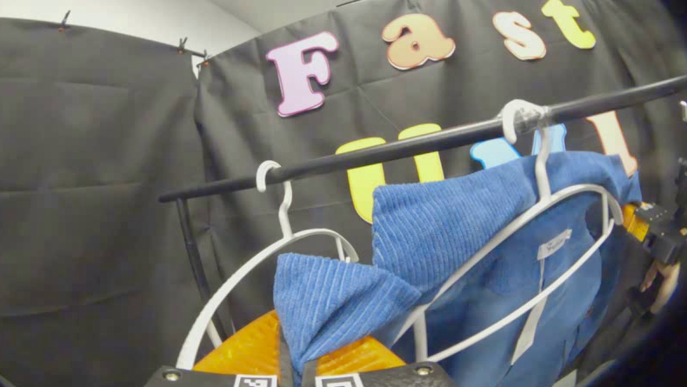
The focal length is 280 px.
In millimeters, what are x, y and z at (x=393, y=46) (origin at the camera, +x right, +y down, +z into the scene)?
(200, -572, 840)

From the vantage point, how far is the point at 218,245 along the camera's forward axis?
0.943 meters

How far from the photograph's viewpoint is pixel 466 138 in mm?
222

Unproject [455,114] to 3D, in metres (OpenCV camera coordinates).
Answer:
(0.371, -0.273, 0.814)

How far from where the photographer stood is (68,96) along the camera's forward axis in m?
0.527

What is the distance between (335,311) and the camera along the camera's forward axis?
10.9 cm

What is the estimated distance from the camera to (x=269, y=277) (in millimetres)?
867

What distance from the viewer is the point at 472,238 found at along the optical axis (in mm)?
128

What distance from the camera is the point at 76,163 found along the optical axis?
0.553 metres

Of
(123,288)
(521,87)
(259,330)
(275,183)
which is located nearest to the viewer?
(259,330)

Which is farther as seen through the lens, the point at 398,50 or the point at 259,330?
the point at 398,50

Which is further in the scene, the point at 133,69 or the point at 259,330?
the point at 133,69

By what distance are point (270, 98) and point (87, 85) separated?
2.409 ft

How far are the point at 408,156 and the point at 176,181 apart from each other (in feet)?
3.003

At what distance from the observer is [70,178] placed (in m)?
0.529

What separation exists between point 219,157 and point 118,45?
30.20 inches

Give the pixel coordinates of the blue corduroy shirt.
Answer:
[338, 290]

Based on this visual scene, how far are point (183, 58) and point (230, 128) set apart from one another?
565 mm
